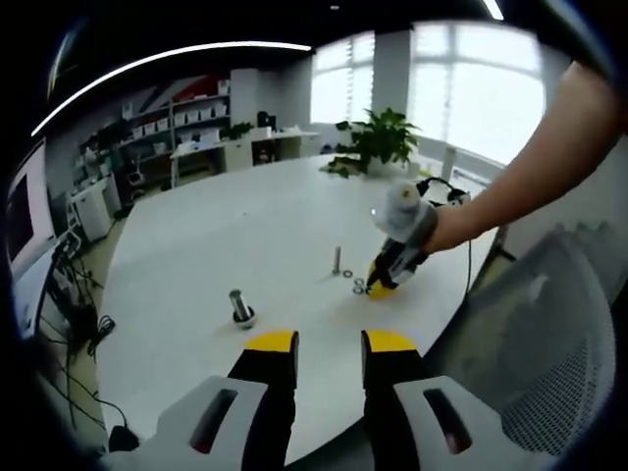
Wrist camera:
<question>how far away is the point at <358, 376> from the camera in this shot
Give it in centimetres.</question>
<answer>I'd say 23.1 cm.</answer>
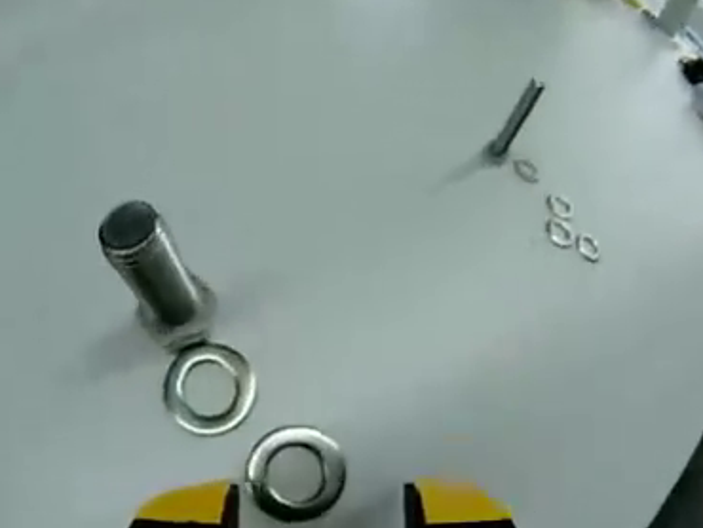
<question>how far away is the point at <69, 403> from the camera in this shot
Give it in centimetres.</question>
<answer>I'd say 12.7 cm.</answer>
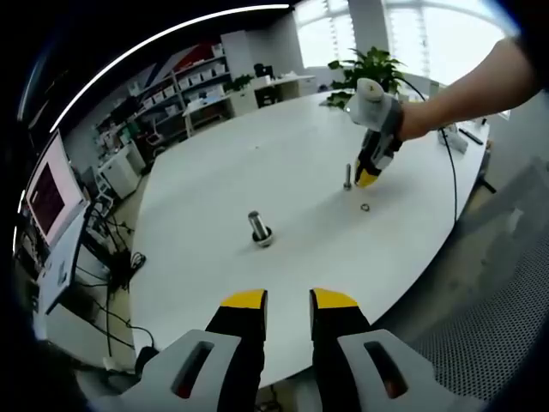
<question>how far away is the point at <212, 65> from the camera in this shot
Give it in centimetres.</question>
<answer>I'd say 332.7 cm.</answer>
